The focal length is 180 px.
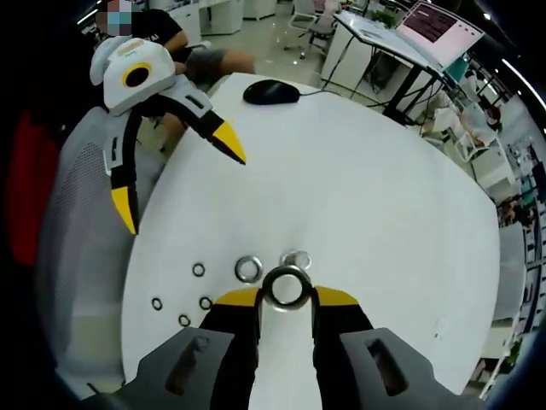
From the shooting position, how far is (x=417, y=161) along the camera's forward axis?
321 mm

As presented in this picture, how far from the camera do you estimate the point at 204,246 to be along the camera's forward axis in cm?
22.1

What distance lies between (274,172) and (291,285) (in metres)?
0.161

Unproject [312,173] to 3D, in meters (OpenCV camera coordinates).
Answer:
(0.051, -0.054, 0.272)

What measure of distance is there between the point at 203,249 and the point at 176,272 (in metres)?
0.052

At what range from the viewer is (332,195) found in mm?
265

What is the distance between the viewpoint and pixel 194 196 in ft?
0.789

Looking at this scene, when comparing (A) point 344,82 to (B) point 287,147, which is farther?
(A) point 344,82

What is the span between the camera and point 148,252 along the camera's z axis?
20.7 centimetres

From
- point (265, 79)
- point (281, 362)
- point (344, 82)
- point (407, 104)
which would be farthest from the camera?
point (344, 82)

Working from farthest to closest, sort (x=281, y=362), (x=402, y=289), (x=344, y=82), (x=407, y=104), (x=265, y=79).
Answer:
(x=344, y=82) > (x=407, y=104) > (x=265, y=79) > (x=402, y=289) > (x=281, y=362)

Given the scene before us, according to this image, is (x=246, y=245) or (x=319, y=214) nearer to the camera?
(x=246, y=245)

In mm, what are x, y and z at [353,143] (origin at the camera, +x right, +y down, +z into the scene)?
(139, -123, 305)

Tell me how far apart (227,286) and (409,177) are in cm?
38.5

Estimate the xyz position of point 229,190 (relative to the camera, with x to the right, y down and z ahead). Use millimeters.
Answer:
(-70, -27, 249)

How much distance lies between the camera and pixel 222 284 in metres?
0.209

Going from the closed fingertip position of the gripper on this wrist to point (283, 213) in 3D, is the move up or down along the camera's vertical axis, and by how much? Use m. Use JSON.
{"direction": "up", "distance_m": 0.056}

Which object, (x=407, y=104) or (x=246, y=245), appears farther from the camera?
(x=407, y=104)

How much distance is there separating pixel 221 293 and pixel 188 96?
227mm

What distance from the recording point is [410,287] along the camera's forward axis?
9.11 inches

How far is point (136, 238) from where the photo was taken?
209 millimetres

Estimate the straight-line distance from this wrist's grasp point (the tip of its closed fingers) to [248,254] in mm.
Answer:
109

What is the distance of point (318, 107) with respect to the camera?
32.5 centimetres

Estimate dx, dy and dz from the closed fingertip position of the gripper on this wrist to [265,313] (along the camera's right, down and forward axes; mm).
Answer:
(-22, 72, 78)

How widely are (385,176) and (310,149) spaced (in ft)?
0.486

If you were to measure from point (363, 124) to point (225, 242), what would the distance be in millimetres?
348

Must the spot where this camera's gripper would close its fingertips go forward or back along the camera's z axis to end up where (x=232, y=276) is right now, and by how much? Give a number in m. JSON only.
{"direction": "forward", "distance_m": 0.088}
